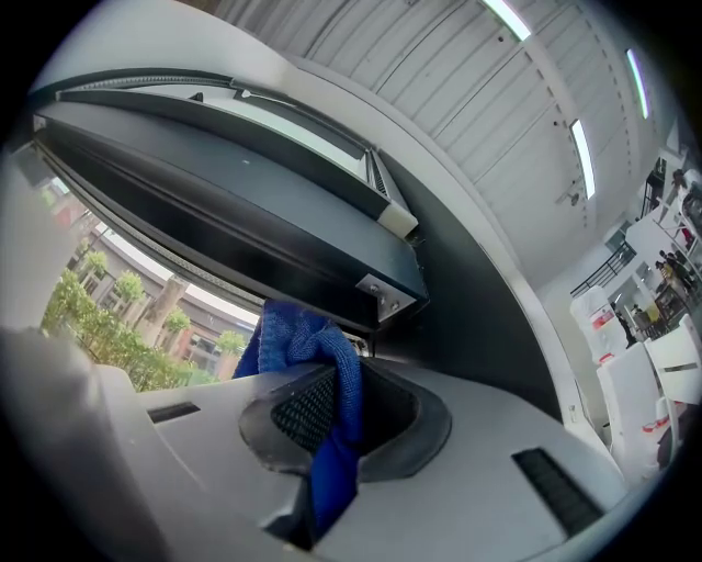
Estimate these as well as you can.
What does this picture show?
A fisheye view from a gripper shows its grey body with some fabric caught in it, beneath a dark panel by a window, with a large indoor room to the right.
Estimate the distance that separates the blue cloth at <303, 340> and the spot at pixel <343, 120>. [inches] Round it.
66 inches
the blue cloth at <303, 340> or the spot at pixel <484, 298> nearer to camera
The spot at pixel <484, 298>
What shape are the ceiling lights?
They are long, thin, straight strips.
Where along the depth axis is the spot at pixel <372, 317>, counting from the camera in inches? Round it.
6 inches
Camera-to-spot at pixel <394, 366> range in inches? Round it.
3 inches
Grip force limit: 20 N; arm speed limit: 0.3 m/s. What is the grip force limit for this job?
The grip force limit is 20 N.
